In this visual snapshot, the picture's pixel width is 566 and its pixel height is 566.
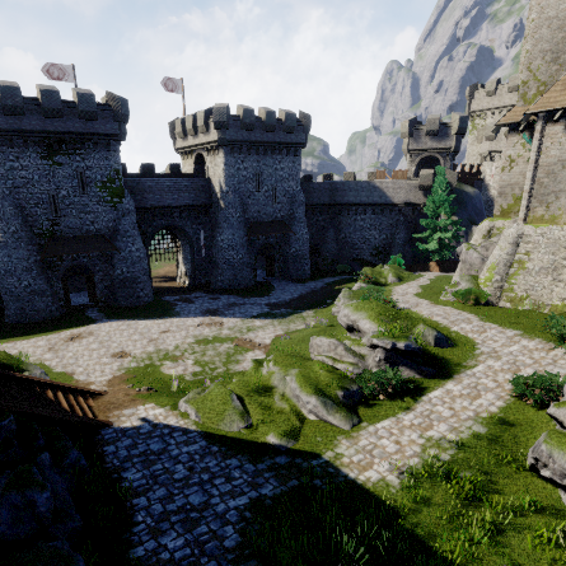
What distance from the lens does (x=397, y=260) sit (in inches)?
1622

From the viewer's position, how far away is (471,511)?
9402 millimetres

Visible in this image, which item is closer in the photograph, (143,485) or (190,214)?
(143,485)

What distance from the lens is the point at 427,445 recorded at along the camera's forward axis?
1188 cm

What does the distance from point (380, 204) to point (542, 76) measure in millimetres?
24006

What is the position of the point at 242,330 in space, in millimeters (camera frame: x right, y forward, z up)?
(-2955, 28607, -3432)

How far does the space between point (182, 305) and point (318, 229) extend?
891 inches

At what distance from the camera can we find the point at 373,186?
49.8 meters

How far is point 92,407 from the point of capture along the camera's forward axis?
14.2 metres

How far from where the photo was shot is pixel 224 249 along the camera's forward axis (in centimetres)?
4223

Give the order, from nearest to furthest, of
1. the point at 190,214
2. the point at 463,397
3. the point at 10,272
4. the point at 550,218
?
the point at 463,397, the point at 550,218, the point at 10,272, the point at 190,214

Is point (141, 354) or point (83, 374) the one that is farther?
point (141, 354)

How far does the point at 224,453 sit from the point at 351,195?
4321 cm

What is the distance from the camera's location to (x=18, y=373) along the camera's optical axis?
13.9 metres

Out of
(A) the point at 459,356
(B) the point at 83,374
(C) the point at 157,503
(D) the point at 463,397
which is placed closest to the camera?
(C) the point at 157,503

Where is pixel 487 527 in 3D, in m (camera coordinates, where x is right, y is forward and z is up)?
(4.63, 9.01, -5.56)

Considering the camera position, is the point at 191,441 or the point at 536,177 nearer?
the point at 191,441

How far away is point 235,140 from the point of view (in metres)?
40.9

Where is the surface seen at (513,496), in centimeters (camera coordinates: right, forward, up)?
(588, 1032, -551)

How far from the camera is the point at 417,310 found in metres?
23.6

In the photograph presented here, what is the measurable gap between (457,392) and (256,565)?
976cm

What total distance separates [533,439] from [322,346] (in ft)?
26.6

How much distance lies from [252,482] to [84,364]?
1624cm
